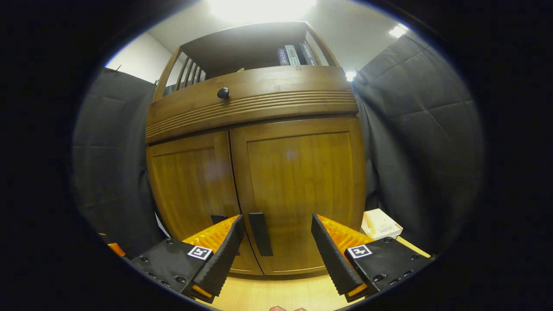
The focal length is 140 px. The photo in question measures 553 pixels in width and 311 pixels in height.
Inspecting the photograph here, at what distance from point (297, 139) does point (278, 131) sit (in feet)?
0.13

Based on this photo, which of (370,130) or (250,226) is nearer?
(250,226)

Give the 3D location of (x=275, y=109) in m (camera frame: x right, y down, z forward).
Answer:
(-0.004, -0.106, 0.247)

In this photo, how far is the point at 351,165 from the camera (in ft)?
0.80

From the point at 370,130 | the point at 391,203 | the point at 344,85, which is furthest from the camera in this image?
the point at 370,130

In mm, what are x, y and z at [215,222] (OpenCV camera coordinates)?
(-130, 151, 243)

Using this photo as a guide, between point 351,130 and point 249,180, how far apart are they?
230 mm

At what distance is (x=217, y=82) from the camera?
10.04 inches

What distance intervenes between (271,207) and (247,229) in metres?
0.08

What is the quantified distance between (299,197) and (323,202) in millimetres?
51

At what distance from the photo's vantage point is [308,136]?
0.809 feet

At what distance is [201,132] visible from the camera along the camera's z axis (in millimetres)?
260

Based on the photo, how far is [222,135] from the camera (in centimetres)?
25.5

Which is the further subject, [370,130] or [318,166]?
[370,130]

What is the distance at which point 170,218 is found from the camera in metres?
0.28

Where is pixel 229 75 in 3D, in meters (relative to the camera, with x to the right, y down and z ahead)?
(-0.111, -0.219, 0.254)

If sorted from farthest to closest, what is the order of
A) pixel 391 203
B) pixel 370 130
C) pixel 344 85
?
pixel 370 130
pixel 391 203
pixel 344 85

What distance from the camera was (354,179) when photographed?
0.25 m

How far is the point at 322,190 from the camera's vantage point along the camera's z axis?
252 mm

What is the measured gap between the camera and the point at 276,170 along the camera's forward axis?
0.833 feet

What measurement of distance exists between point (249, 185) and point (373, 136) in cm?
97.8

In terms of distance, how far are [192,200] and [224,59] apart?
0.75 meters

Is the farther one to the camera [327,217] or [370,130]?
[370,130]
